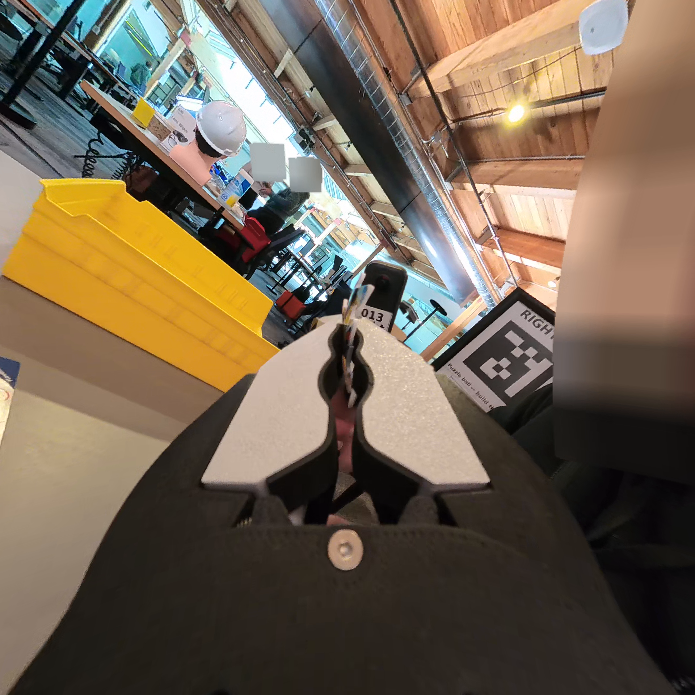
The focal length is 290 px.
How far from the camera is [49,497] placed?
0.596 ft

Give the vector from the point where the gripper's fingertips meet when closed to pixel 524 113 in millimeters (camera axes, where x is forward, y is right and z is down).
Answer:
(2843, 1810, -2382)

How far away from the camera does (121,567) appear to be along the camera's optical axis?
50 mm

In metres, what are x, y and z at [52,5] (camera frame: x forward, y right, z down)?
(4.680, -4.738, -5.493)

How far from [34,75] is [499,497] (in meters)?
6.942

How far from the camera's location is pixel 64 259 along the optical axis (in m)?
0.280

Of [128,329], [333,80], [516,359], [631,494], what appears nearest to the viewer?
[631,494]

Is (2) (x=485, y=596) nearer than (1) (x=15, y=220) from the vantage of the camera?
Yes

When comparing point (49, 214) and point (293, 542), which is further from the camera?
point (49, 214)

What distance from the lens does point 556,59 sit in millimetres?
2389

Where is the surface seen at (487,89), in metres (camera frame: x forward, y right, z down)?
(3.071, 1.477, -2.720)

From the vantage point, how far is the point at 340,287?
9.932ft

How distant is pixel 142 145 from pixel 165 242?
129.4 cm

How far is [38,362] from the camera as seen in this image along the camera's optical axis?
9.48 inches

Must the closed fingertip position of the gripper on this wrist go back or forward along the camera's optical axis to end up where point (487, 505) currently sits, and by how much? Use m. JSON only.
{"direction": "back", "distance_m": 0.084}

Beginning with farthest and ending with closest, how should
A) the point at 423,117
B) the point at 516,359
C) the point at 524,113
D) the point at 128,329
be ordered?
the point at 423,117
the point at 524,113
the point at 516,359
the point at 128,329

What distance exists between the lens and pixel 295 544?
50 mm

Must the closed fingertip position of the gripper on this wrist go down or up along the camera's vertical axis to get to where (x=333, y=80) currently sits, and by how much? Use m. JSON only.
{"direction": "up", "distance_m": 3.157}

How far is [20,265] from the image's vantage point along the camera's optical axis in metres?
0.275

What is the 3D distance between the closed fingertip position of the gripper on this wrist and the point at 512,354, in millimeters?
671

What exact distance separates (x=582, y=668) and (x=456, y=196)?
5.442 metres

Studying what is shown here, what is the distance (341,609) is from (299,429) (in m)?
0.038

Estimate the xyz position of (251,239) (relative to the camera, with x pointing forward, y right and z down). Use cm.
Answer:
(234.7, -77.7, -86.7)

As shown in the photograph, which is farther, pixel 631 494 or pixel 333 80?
pixel 333 80

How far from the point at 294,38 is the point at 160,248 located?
423.3 centimetres

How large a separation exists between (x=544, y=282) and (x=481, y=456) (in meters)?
6.044

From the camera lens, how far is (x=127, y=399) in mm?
280
